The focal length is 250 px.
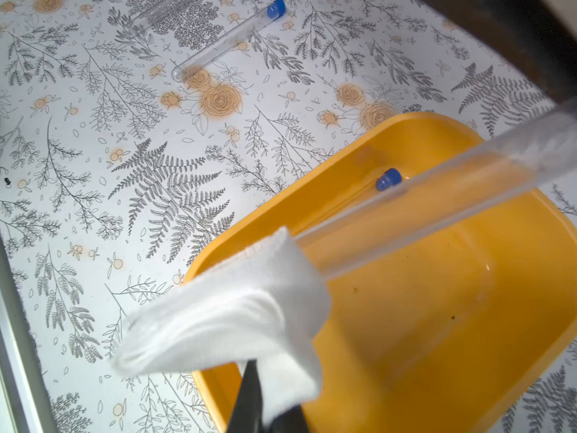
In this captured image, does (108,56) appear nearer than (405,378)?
No

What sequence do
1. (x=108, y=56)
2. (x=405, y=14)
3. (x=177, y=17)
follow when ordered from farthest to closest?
(x=405, y=14) → (x=177, y=17) → (x=108, y=56)

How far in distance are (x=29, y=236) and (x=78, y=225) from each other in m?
0.046

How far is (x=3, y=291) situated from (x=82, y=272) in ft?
0.233

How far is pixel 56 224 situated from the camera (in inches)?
8.65

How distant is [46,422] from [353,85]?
0.400 metres

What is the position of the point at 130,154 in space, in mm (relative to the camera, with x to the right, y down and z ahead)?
(-164, -59, 248)

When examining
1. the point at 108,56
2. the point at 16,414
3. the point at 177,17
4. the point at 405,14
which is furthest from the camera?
the point at 405,14

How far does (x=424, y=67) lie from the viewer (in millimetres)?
308

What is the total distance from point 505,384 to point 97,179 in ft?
1.130

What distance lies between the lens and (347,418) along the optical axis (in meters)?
0.191

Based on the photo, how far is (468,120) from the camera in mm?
288

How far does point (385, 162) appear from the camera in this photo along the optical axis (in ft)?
0.804

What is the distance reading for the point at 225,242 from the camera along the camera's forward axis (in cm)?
16.2

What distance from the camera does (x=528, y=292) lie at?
0.673 feet

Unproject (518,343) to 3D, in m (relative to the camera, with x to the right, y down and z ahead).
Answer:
(0.143, 0.075, 0.173)

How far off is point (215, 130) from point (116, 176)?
0.356 feet

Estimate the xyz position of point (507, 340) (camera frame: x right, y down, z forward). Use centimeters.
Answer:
(14.3, 7.7, 18.2)

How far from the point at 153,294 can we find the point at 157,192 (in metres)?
0.091

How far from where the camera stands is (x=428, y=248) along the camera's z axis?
0.237 metres

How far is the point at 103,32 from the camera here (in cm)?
29.7
